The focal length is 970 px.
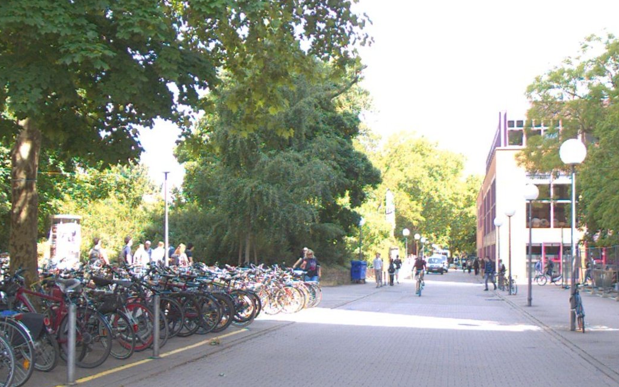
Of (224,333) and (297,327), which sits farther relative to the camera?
(297,327)

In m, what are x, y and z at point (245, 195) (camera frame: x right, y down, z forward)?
(-2.84, 0.10, 43.15)

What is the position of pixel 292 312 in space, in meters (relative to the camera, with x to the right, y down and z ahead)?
(-0.45, 2.89, 24.60)

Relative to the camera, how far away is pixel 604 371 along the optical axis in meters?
13.0

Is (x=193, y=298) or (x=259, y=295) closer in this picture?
(x=193, y=298)

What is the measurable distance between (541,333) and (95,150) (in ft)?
36.8

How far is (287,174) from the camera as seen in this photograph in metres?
42.6

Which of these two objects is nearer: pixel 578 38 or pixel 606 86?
pixel 606 86

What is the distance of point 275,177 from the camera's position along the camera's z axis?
42.7m

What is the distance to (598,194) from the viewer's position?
37.7 metres

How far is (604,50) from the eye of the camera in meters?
51.2

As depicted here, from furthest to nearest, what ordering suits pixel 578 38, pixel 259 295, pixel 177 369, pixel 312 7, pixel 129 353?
pixel 578 38 > pixel 259 295 > pixel 312 7 > pixel 129 353 > pixel 177 369

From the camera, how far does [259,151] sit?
44.8m

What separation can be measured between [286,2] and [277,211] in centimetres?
2867

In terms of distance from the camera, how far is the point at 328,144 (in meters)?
50.9

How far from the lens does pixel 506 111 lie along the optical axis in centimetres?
7005

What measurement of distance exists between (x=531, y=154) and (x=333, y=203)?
1189 centimetres

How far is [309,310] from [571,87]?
3069 cm

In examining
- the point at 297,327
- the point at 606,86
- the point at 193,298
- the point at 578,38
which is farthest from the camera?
the point at 578,38

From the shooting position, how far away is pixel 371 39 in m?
17.3

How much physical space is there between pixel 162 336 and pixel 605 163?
2328 cm

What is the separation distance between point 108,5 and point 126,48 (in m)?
1.03

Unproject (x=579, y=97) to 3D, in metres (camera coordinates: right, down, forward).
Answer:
(13.81, -4.71, 50.05)
